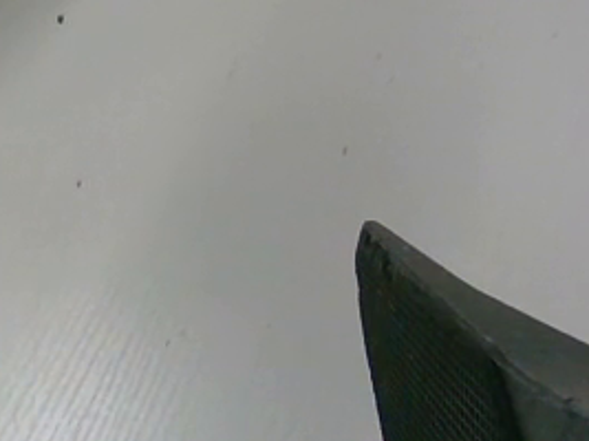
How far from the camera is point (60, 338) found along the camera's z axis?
36.3 centimetres

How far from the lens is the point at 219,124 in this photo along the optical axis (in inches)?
15.24

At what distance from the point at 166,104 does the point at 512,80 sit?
0.153 meters

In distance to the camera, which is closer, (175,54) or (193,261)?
(193,261)

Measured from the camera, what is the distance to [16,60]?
403 millimetres

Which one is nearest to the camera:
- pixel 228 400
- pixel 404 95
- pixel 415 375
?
pixel 415 375

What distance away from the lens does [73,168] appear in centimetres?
38.5

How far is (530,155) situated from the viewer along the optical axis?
1.232 feet

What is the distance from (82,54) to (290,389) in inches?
7.20

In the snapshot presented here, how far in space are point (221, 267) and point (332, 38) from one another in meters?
0.118

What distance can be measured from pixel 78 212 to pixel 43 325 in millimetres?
51

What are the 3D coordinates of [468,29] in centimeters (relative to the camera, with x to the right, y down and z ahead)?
(7.7, -8.6, 39.3)

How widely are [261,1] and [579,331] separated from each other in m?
0.197

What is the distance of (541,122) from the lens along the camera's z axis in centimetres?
37.9

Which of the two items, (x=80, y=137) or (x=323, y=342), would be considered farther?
(x=80, y=137)

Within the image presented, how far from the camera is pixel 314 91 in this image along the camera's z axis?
0.389m

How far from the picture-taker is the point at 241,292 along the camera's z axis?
0.365m

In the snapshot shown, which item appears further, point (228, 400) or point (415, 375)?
point (228, 400)

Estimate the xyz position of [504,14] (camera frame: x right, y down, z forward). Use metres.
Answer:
(0.093, -0.093, 0.395)

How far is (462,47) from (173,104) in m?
0.132

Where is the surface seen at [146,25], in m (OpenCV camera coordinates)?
(-0.071, -0.094, 0.404)

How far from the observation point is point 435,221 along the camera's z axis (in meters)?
0.369

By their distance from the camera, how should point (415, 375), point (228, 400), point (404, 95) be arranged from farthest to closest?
point (404, 95)
point (228, 400)
point (415, 375)
